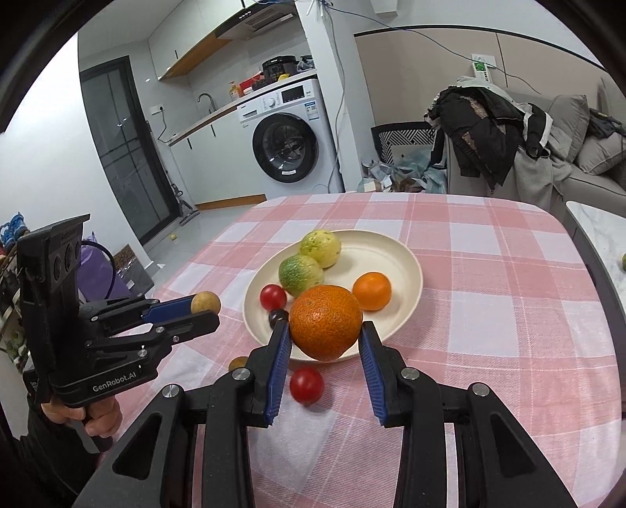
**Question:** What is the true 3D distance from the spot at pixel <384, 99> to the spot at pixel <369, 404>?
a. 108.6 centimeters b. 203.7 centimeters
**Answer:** b

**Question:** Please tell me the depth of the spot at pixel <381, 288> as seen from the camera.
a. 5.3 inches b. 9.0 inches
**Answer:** b

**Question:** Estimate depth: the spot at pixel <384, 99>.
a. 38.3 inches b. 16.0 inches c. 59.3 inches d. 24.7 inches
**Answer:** c

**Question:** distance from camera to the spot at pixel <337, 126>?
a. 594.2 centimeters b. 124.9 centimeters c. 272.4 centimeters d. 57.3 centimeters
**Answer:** b

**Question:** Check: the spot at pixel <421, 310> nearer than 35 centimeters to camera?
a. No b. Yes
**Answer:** b

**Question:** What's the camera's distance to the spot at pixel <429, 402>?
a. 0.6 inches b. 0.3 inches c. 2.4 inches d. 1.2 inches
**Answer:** c

